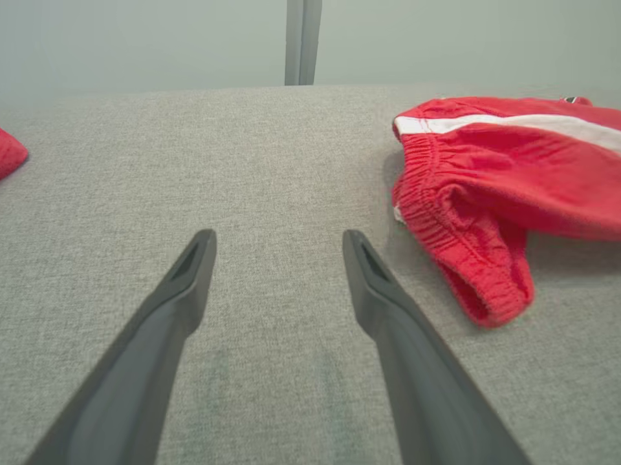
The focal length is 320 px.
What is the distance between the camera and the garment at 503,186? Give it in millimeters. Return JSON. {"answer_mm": 166}
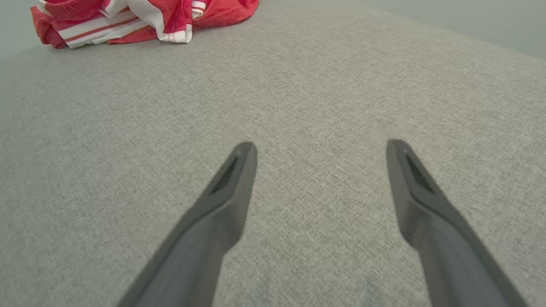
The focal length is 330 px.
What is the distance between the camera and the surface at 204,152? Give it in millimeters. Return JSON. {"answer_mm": 226}
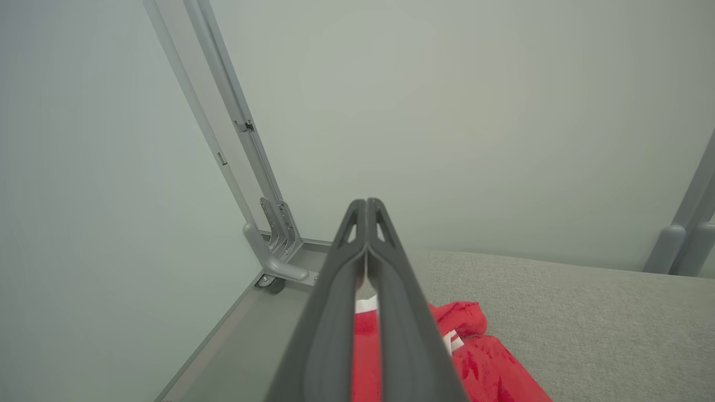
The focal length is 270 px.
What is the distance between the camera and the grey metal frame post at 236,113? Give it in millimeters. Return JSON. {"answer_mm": 735}
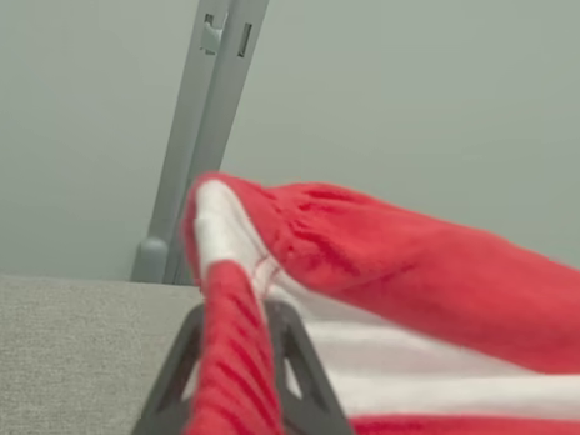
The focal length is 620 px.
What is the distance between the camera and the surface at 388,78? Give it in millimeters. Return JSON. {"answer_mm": 759}
